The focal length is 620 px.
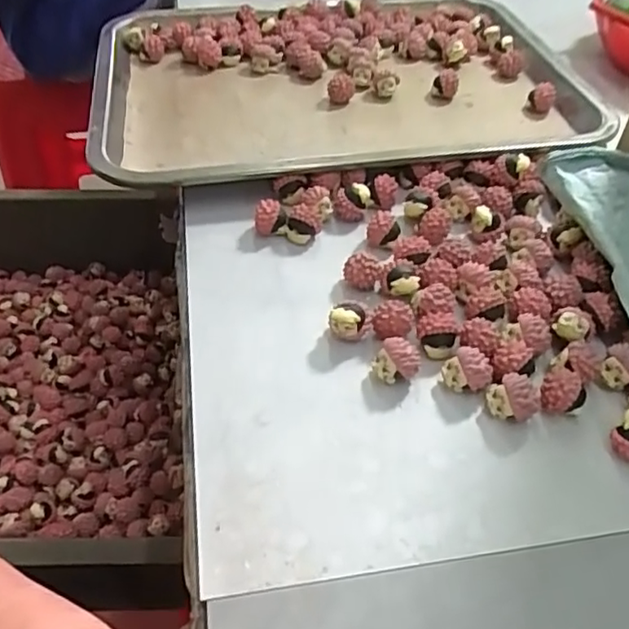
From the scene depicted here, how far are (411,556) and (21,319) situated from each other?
0.583 m

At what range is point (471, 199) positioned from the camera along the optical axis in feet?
1.217

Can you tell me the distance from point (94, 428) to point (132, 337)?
11.7 cm

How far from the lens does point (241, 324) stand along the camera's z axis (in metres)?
0.318

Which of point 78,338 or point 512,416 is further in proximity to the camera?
point 78,338

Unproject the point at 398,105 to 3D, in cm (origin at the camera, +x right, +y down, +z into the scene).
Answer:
(6.4, -15.9, 47.1)

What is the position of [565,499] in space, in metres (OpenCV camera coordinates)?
(0.102, 0.076, 0.254)

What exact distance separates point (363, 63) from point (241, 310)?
0.270 m

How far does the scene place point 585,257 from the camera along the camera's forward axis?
0.333 meters

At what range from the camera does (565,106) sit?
0.456 meters

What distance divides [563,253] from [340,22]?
32.2cm

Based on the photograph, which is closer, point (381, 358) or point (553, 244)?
point (381, 358)

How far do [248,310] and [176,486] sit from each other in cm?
25.6

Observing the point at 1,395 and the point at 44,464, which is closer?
the point at 44,464

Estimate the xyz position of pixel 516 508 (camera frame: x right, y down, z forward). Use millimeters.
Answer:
(81, 78, 251)

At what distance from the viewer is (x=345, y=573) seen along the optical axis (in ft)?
0.769

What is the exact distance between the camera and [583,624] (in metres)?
0.220

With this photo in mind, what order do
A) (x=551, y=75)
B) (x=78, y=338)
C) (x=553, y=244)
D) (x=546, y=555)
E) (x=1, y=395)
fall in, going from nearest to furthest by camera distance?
(x=546, y=555), (x=553, y=244), (x=551, y=75), (x=1, y=395), (x=78, y=338)

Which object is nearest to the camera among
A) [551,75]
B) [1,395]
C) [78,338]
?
[551,75]

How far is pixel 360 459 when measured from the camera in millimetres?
265

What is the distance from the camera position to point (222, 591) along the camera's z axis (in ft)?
0.749

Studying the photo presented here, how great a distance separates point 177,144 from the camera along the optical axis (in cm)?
43.4

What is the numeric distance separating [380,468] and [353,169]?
0.196 metres
